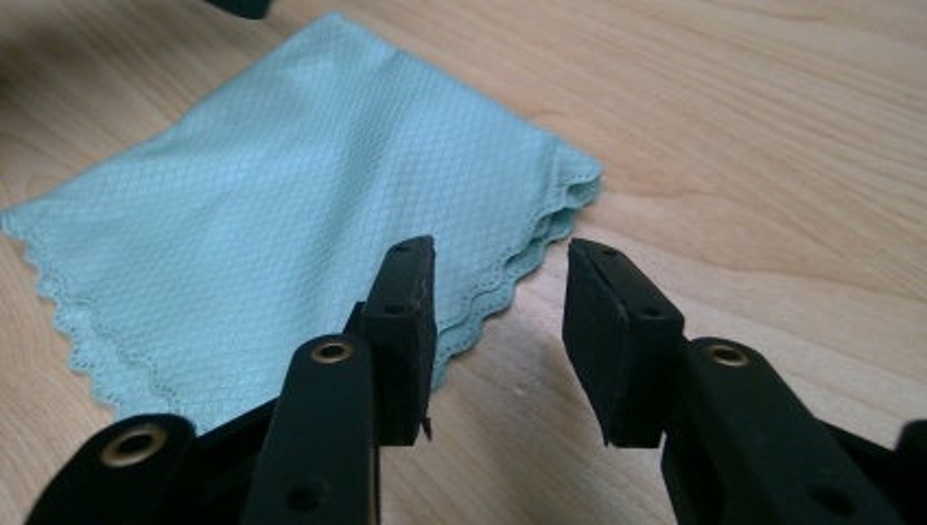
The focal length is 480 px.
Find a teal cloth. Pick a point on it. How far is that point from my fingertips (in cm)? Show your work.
Where the fingertips would meet: pixel (500, 290), depth ≈ 11.2 cm
Teal cloth: pixel (206, 246), depth ≈ 14.0 cm
Ahead = object depth - fingertip depth = 14.0 - 11.2 = 2.8 cm
Right of the fingertips ≈ -8.4 cm
Down from the fingertips ≈ -1.1 cm
Distance = sqrt(ahead^2 + right^2 + down^2) = sqrt(2.8^2 + (-8.4)^2 + (-1.1)^2) = 8.9 cm
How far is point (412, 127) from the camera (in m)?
0.142
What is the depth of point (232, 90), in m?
0.165
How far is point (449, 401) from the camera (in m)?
0.113
